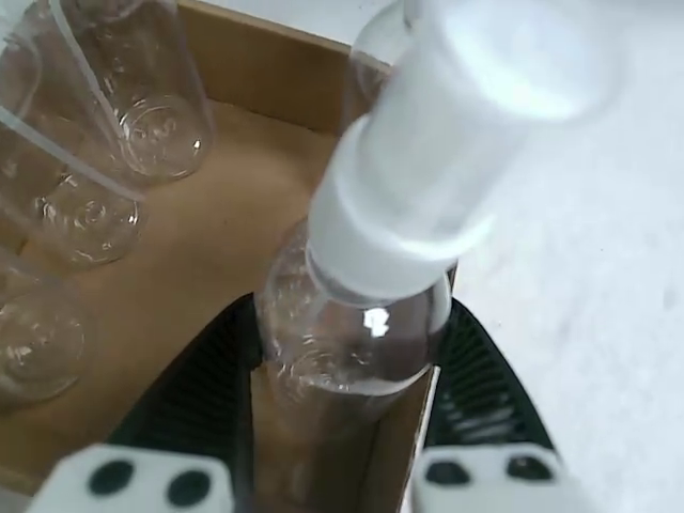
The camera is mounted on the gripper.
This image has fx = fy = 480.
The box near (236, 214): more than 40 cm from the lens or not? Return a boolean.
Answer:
False
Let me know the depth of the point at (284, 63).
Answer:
18.3 cm.
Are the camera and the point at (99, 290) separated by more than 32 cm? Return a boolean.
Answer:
False
